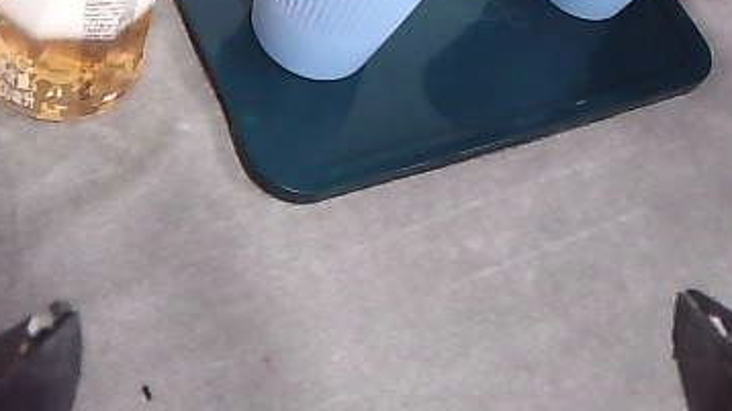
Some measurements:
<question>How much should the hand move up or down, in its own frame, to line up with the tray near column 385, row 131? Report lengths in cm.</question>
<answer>8.1 centimetres down</answer>
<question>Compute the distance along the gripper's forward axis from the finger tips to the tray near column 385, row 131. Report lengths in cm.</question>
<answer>approx. 26.4 centimetres</answer>
